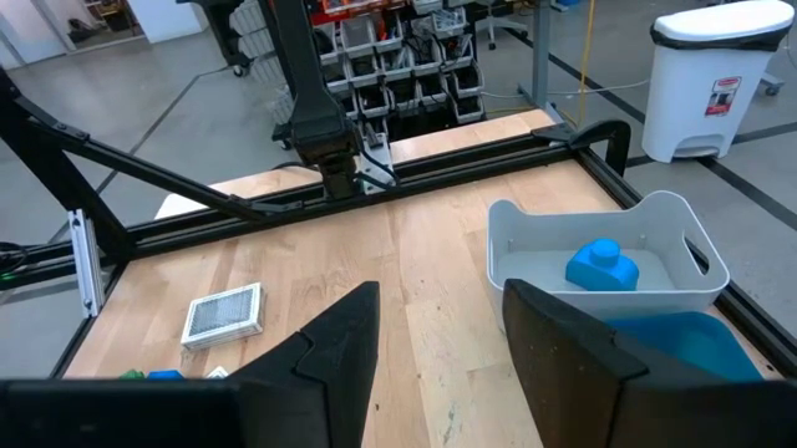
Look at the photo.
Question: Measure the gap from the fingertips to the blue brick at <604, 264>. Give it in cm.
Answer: 35.2

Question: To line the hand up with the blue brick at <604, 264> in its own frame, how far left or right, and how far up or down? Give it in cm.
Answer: right 19.4, down 12.1

